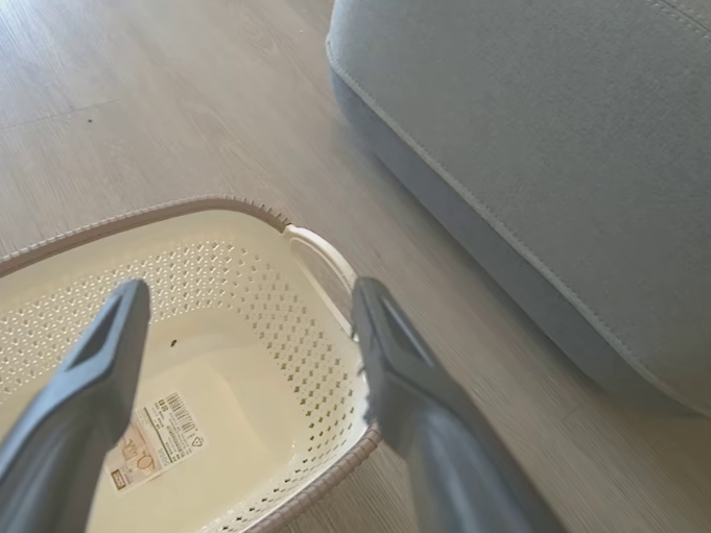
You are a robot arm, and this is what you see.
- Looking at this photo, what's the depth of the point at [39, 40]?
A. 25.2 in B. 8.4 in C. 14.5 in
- A.
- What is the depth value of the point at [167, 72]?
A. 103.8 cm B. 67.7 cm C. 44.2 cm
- B.
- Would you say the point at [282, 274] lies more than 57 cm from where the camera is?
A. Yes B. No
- B.
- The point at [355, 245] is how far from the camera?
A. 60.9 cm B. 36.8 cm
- A.
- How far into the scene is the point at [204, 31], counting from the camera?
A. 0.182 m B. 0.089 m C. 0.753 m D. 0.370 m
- C.
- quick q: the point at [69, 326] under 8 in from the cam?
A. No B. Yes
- A.
